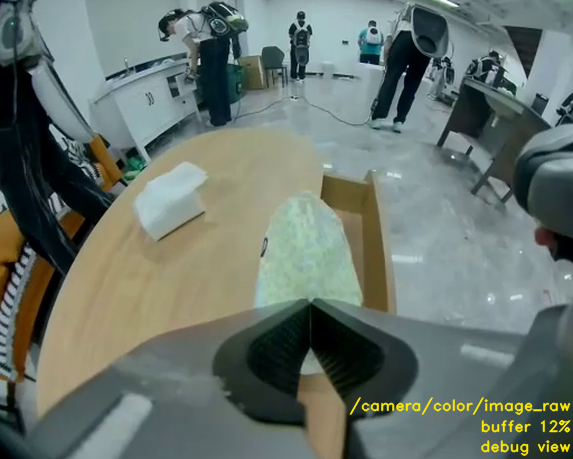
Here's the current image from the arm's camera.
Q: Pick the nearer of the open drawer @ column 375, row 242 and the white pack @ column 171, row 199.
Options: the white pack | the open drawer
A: the white pack
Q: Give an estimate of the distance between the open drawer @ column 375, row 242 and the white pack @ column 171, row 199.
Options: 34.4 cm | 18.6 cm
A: 34.4 cm
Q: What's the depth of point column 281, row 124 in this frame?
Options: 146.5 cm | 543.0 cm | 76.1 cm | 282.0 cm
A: 146.5 cm
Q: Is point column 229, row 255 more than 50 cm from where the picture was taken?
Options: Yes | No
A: No
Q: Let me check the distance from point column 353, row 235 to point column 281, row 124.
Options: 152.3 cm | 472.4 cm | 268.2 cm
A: 152.3 cm
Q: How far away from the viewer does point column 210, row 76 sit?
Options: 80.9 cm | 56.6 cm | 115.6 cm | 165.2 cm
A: 115.6 cm
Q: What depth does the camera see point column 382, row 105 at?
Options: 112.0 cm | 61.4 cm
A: 112.0 cm
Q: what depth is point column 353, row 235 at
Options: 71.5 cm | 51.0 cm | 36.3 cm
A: 36.3 cm
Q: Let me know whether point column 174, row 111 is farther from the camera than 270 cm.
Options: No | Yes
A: No
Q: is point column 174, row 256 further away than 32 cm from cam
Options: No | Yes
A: No
